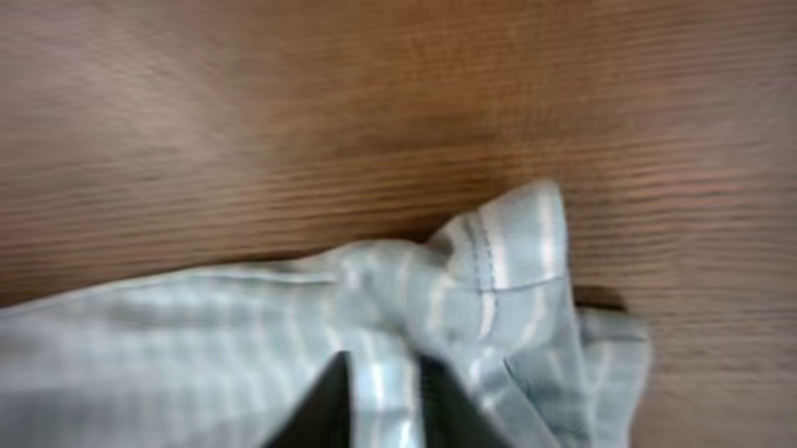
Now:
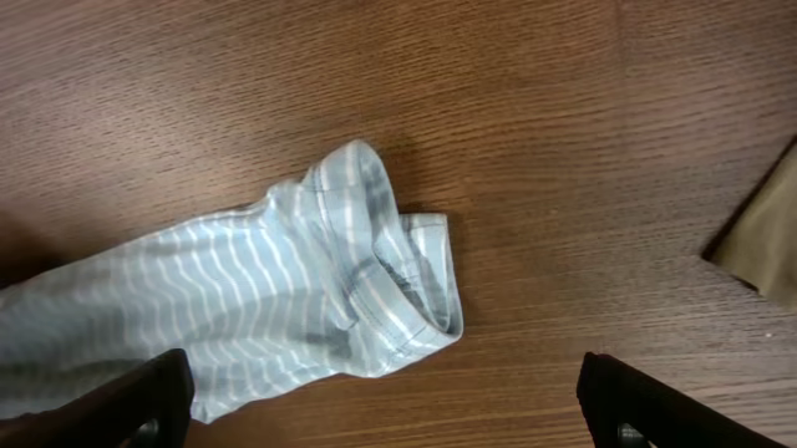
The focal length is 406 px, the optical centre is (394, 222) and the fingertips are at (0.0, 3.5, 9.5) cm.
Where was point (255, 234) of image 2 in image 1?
[308, 319]
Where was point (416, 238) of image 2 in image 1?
[597, 358]
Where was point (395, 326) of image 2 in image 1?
out of view
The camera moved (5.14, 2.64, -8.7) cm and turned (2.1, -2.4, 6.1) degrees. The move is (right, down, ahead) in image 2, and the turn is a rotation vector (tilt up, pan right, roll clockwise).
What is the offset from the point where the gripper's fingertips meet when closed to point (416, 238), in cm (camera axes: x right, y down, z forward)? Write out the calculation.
Same point in image 1: (597, 358)
Lens distortion: small
Without the rotation = (597, 358) rotated by (-2.1, 2.4, -6.1) degrees = (636, 354)
Shift in x = 636 - 416 = 220 px
Pixels from centre = 636 - 394 = 242 px
Depth = (focal length * move right - pixels from centre * move ahead) / shift = (406 * 5.14 - 242 * (-8.7)) / 220 = (2086.84 - (-2105.4)) / 220 = 4192.24 / 220 = 19.1 cm
Right of the camera = (x - centre x) * depth / focal length = (416 - 394) * 19.1 / 406 = 1.0 cm
Down from the camera = (y - centre y) * depth / focal length = (238 - 222) * 19.1 / 406 = 0.8 cm
Offset = (right, down, depth) - fingertips = (1.0, 0.8, 19.1) - (0.0, 3.5, 9.5) = (1.0, -2.7, 9.6) cm
Between the fingers? no
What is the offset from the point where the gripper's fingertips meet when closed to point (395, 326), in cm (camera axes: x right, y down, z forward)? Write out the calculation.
Same point in image 1: out of view, so can't triangulate
Depth ~ 19.4 cm
Right of the camera = (x - centre x) * depth / focal length = (395 - 394) * 19.4 / 406 = 0.0 cm
Down from the camera = (y - centre y) * depth / focal length = (326 - 222) * 19.4 / 406 = 5.0 cm
Offset = (right, down, depth) - fingertips = (0.0, 5.0, 19.4) - (0.0, 3.5, 9.5) = (0.0, 1.5, 9.9) cm
Between the fingers? no
